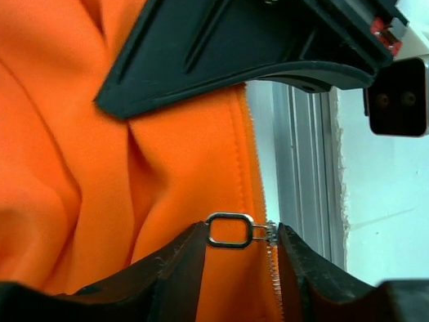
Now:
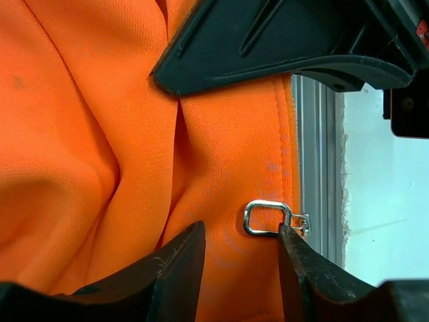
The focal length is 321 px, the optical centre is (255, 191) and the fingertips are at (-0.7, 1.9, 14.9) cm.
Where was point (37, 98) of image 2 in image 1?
[5, 128]
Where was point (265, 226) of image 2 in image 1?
[228, 238]
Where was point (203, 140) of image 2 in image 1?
[157, 159]
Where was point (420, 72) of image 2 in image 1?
[382, 70]
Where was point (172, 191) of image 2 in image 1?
[133, 210]
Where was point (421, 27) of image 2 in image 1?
[376, 25]
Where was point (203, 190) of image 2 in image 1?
[165, 206]
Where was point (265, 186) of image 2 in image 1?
[224, 198]
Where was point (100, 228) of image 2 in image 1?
[72, 248]
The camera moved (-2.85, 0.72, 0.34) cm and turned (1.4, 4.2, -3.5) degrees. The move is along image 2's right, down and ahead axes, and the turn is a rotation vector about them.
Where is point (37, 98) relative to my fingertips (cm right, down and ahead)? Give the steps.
Same point in image 1: (5, 128)
Lens distortion: small
Corrected for the turn = (5, 128) rotated by (-1.4, -4.2, 3.5) degrees = (-29, 116)
Disparity in x = -29 − 37 = -66 px
Pixels from centre = -29 − 255 = -284 px
Depth = (focal length × move right − pixels from centre × move ahead) / disparity = (321 × (-2.85) − (-284) × 0.34) / (-66) = (-914.85 − (-96.56)) / (-66) = -818.29 / (-66) = 12.4 cm
Right of the camera ≈ -8.6 cm
Down from the camera ≈ -3.6 cm
From the fingertips = (right, down, depth) − fingertips = (-8.6, -3.6, 12.4) − (-0.7, 1.9, 14.9) = (-7.9, -5.5, -2.5) cm
Would closing now pinch that exact spot? no
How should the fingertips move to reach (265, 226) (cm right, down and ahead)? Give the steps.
Same point in image 1: (228, 238)
Lens distortion: small
Corrected for the turn = (228, 238) rotated by (-1.4, -4.2, 3.5) degrees = (201, 244)
Disparity in x = 201 − 265 = -64 px
Pixels from centre = 201 − 255 = -54 px
Depth = (focal length × move right − pixels from centre × move ahead) / disparity = (321 × (-2.85) − (-54) × 0.34) / (-64) = (-914.85 − (-18.36)) / (-64) = -896.49 / (-64) = 14.0 cm
Right of the camera = (x − centre x) × depth / focal length = (265 − 255) × 14.0 / 321 = 0.4 cm
Down from the camera = (y − centre y) × depth / focal length = (226 − 191) × 14.0 / 321 = 1.5 cm
From the fingertips = (right, down, depth) − fingertips = (0.4, 1.5, 14.0) − (-0.7, 1.9, 14.9) = (1.1, -0.4, -0.9) cm
Would closing now pinch that exact spot? yes
